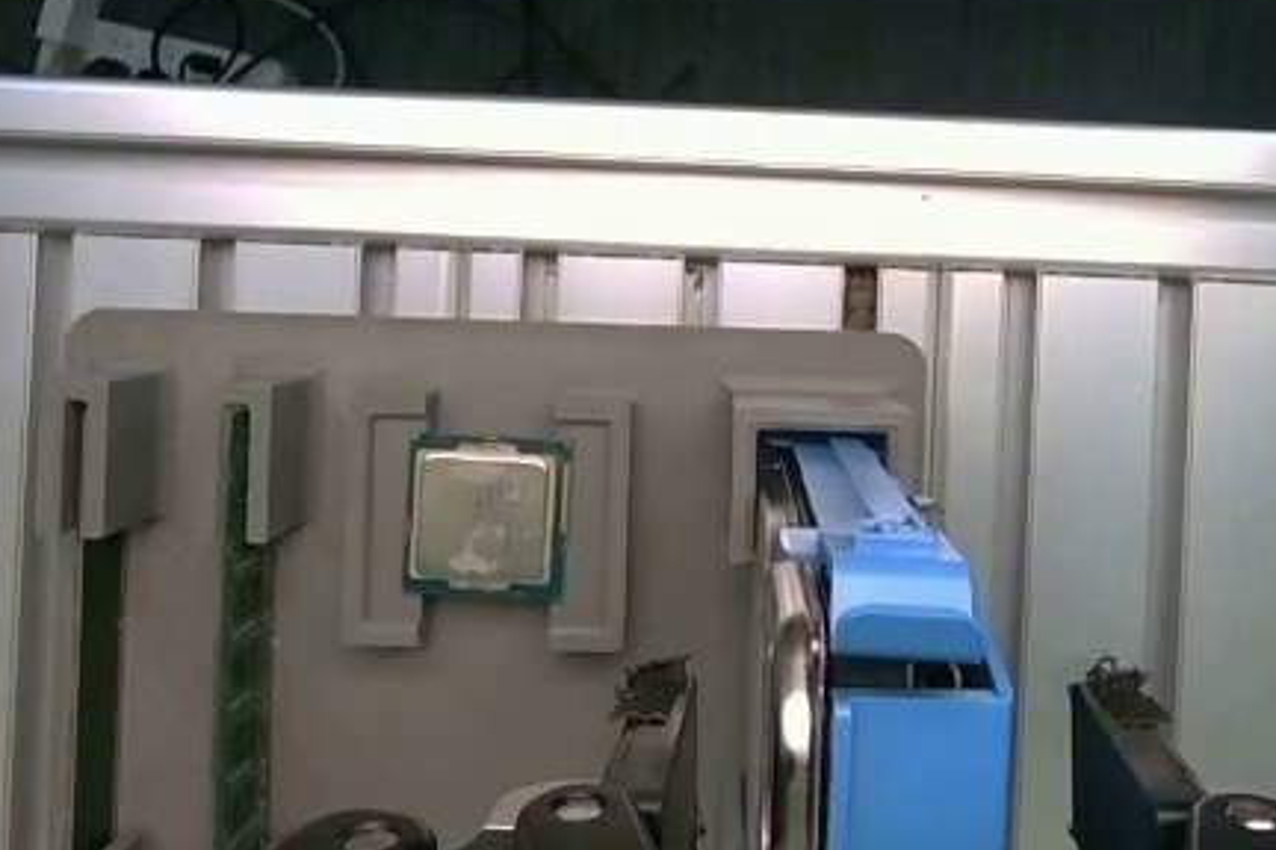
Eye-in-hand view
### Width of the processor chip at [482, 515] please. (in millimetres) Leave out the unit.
35

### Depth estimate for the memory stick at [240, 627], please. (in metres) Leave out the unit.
0.260

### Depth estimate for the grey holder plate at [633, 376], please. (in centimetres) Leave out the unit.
28.2

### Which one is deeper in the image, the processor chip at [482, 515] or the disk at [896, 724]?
processor chip

